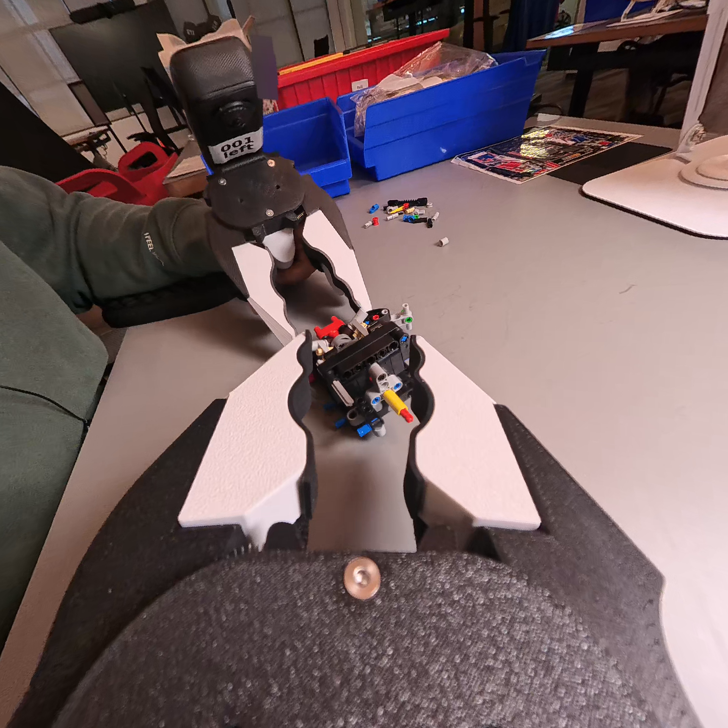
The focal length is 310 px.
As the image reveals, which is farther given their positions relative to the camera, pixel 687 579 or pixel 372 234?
pixel 372 234

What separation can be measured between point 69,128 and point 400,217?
690.4 cm

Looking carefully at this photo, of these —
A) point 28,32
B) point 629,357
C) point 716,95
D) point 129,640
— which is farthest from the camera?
point 28,32

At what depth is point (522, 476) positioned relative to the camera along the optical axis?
0.070 metres

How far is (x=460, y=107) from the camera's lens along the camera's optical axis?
468mm

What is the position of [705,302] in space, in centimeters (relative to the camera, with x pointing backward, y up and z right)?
(-21.2, 4.2, 23.7)

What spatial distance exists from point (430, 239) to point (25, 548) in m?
0.411

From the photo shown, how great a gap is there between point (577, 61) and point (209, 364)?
238.9 centimetres

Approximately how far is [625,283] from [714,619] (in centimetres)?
21.6

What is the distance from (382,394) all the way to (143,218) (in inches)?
13.13

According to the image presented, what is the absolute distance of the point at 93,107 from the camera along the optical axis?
264.5cm

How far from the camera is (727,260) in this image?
0.234 meters

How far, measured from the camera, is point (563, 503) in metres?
0.065

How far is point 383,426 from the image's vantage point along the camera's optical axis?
0.186m

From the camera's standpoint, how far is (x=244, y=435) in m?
0.080

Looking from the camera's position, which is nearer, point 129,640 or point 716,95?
point 129,640

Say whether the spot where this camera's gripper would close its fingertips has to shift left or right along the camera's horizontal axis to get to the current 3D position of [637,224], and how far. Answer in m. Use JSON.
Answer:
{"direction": "right", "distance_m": 0.258}

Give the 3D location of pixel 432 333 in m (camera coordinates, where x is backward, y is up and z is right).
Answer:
(-0.246, 0.025, 0.055)

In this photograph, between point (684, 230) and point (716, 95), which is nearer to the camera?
point (684, 230)

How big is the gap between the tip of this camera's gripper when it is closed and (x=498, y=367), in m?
0.111

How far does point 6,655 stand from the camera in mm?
152

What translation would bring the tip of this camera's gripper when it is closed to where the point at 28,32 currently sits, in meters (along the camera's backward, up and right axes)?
(-3.920, 4.407, -4.477)

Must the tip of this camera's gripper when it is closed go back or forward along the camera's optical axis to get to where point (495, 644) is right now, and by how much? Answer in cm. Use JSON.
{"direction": "back", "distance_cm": 11.0}

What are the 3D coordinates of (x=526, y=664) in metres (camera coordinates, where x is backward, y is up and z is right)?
(-0.041, -0.040, 0.022)

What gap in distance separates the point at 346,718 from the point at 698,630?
0.156m

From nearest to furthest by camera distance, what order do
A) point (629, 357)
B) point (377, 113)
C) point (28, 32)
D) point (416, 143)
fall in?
1. point (629, 357)
2. point (377, 113)
3. point (416, 143)
4. point (28, 32)

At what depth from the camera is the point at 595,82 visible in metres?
2.803
